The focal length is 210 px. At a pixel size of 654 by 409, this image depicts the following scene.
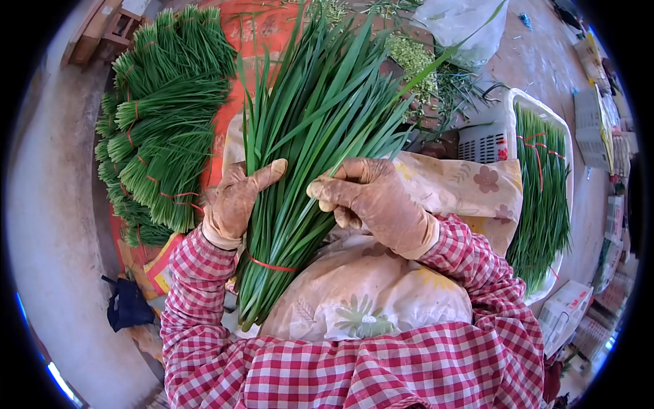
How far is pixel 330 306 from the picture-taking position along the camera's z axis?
0.179 m

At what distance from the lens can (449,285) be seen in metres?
0.189

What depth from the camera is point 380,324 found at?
167 millimetres

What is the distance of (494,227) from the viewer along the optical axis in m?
0.331

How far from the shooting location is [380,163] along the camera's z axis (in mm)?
199

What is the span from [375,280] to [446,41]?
2.572ft

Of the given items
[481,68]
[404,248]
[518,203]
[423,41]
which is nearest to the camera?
[404,248]

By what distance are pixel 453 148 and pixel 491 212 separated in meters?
0.463

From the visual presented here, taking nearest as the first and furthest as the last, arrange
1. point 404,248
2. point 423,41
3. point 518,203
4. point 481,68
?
point 404,248
point 518,203
point 423,41
point 481,68

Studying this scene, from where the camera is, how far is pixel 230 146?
292 millimetres

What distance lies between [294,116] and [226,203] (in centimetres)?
12.3

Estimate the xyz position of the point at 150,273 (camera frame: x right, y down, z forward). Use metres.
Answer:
(-0.907, 0.353, 0.758)

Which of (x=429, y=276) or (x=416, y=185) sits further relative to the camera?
(x=416, y=185)

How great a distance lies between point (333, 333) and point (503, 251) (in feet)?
1.379

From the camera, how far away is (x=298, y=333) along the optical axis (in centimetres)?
18.5

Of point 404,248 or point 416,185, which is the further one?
point 416,185

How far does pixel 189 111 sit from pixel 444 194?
2.844 ft

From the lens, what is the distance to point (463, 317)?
0.543ft

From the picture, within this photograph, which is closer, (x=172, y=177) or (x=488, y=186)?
(x=488, y=186)

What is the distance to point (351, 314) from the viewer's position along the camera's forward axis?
0.169 metres

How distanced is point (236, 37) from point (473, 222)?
43.23 inches

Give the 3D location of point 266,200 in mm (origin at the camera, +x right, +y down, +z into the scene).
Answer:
(-65, -6, 228)

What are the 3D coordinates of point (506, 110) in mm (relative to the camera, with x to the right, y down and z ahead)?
(475, -249, 345)
